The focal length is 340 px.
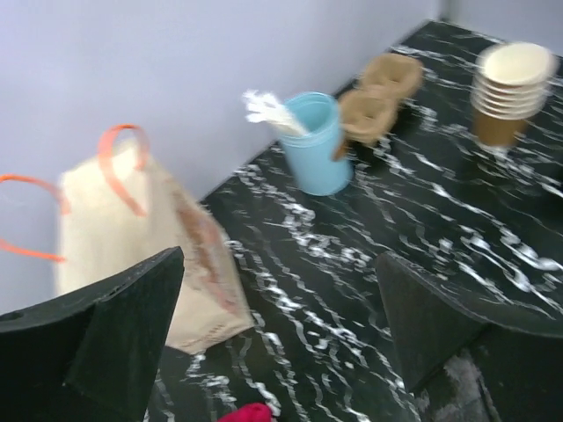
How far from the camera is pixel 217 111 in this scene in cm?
63.0

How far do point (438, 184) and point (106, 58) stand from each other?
0.55m

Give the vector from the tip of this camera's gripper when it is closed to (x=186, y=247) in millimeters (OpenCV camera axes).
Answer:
(-125, 24, 300)

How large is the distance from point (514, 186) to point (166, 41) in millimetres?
588

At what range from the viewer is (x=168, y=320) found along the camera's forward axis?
0.14 metres

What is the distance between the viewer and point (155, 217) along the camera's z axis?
1.329 feet

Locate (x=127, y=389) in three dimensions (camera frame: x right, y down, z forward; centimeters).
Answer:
(-4.6, 5.2, 10.0)

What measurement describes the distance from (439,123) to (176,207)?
51.2 centimetres

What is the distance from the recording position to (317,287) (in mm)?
556

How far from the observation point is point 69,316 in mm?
74

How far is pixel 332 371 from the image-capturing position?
485mm

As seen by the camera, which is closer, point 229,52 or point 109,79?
point 109,79

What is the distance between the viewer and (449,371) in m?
0.09

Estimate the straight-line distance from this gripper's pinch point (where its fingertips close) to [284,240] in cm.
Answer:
47.2

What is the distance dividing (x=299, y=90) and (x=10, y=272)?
629 millimetres

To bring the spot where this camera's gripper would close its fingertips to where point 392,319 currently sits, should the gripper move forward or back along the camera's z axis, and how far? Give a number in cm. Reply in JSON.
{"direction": "back", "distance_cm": 1.9}

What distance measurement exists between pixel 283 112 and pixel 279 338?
13.47 inches

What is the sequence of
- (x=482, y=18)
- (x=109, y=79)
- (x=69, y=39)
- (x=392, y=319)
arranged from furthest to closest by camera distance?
1. (x=482, y=18)
2. (x=109, y=79)
3. (x=69, y=39)
4. (x=392, y=319)

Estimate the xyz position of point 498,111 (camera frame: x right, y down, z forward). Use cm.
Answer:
(32.6, -15.6, 51.3)

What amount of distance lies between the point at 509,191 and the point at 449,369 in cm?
56.8

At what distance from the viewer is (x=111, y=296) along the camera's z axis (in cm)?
9.0

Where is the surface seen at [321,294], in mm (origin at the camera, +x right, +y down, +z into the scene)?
(62, 128, 549)

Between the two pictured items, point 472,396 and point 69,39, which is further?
point 69,39

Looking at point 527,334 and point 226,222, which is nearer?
point 527,334

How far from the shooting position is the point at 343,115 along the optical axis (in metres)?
0.66

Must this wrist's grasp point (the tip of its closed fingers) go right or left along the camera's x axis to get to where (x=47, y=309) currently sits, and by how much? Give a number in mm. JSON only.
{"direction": "left", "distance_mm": 53}

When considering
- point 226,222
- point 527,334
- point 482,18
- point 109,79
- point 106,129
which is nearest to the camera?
point 527,334
